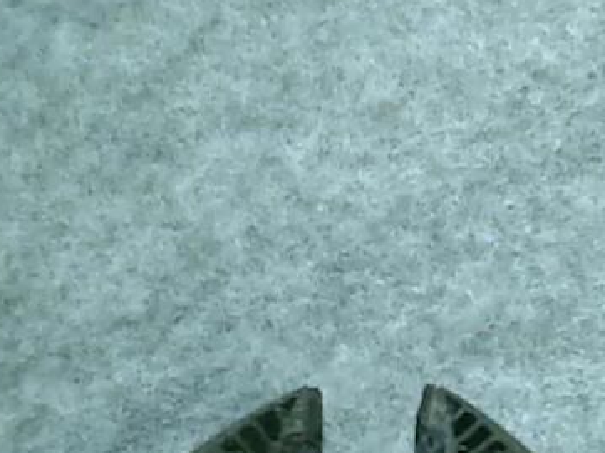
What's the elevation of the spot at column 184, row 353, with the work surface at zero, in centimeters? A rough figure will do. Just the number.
0
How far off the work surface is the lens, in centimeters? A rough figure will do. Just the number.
15
